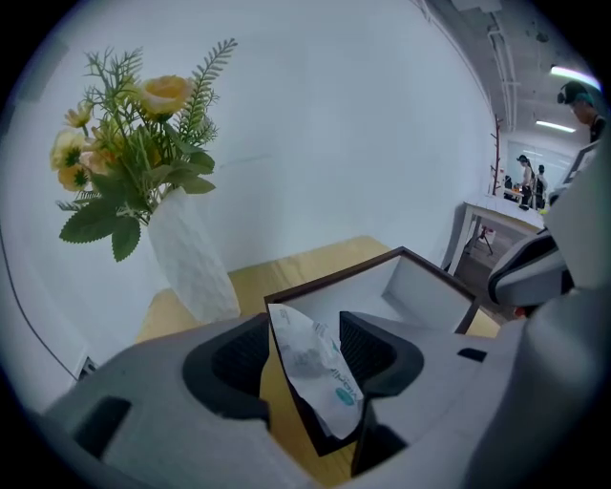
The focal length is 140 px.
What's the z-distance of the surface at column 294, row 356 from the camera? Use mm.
Its depth is about 83 mm.
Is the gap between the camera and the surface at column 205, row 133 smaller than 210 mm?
Yes
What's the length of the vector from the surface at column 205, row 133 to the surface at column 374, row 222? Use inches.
Straight line: 17.6 in.
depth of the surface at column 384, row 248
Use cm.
Depth: 35.6 cm.
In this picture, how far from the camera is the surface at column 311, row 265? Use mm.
About 321 mm.
